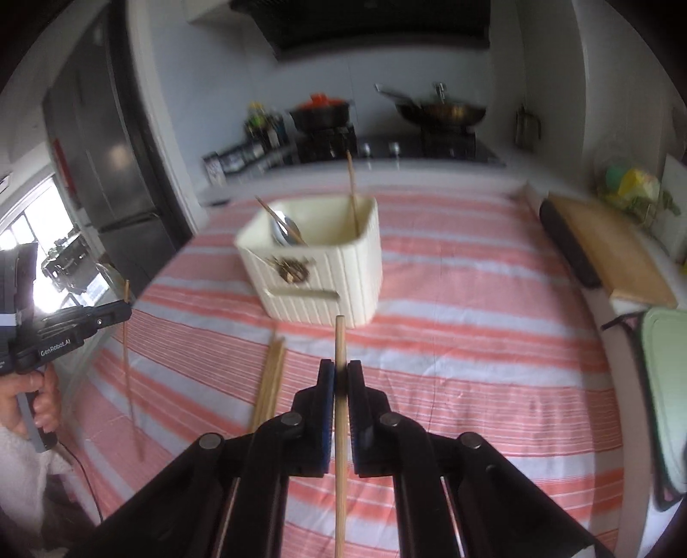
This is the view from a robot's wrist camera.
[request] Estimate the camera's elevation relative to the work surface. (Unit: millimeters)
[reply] 263 mm
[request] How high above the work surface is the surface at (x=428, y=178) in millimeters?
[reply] 27 mm
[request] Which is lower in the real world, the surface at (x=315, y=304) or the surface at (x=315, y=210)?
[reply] the surface at (x=315, y=304)
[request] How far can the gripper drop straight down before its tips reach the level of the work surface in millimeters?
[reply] 148 mm
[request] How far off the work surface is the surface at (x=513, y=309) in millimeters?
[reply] 0 mm
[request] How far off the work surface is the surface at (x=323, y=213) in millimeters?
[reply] 97 mm
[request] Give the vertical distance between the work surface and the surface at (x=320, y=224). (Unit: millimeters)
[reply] 82 mm
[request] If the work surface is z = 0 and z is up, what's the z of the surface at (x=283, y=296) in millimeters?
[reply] 45 mm
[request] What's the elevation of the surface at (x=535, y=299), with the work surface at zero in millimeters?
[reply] 0 mm
